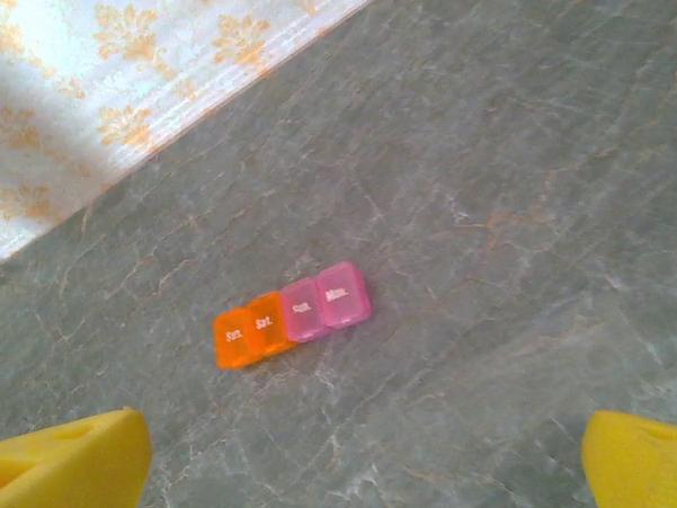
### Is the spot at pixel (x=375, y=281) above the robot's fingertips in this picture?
Yes.

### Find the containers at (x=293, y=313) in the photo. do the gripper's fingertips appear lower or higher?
Lower.

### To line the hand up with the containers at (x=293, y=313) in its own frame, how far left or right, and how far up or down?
Left by 4.9 centimeters, down by 8.6 centimeters.

